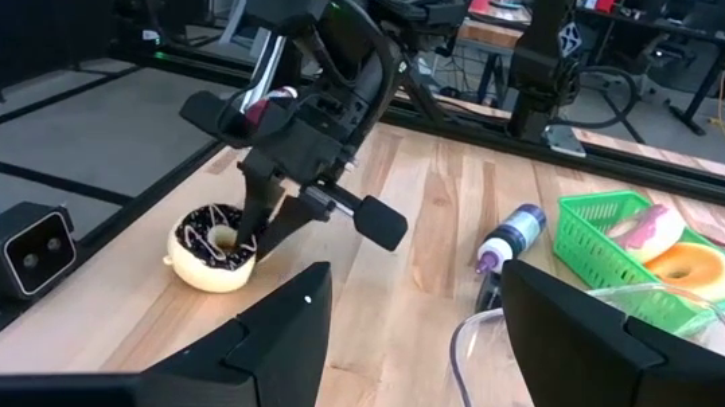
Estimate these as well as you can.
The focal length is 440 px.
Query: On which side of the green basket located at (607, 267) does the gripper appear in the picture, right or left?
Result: left
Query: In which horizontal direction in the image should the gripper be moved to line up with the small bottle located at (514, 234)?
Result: right
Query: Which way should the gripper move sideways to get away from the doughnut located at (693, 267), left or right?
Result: left
